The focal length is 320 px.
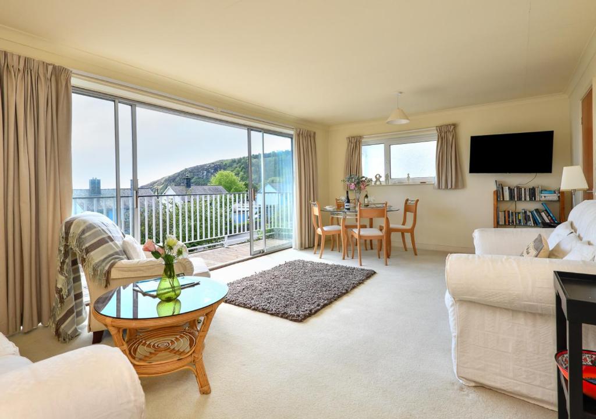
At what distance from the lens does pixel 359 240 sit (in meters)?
4.67

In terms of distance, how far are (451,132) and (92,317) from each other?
17.4 feet

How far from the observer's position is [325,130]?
6.55m

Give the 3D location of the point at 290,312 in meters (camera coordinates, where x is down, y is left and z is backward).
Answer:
(0.89, 0.06, -2.78)

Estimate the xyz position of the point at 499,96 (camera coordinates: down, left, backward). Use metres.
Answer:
(-1.61, -2.85, -4.57)

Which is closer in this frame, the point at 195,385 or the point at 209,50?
the point at 195,385

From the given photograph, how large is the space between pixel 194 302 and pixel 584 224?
2.58 meters

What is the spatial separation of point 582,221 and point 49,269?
4060 mm

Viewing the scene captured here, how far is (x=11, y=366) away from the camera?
1.14 metres

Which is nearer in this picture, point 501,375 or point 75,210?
point 501,375

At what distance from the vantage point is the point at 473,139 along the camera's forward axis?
498 centimetres

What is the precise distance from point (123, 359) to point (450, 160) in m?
5.43

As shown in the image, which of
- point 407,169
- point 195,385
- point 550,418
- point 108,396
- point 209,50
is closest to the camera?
point 108,396

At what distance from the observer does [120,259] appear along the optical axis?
2.32 meters

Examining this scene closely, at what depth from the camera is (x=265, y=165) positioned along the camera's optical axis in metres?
5.38

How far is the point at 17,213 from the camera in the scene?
2498 millimetres

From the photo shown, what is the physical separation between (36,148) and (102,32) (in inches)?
42.3

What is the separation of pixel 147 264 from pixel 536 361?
237 centimetres

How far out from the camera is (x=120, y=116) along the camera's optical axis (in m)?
3.48

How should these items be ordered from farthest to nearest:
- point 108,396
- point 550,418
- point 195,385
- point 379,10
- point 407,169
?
1. point 407,169
2. point 379,10
3. point 195,385
4. point 550,418
5. point 108,396

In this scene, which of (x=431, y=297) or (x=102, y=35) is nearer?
(x=102, y=35)

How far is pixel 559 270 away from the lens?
1433mm

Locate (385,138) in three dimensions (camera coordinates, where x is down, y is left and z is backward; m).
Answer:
(-1.31, -1.62, -5.98)
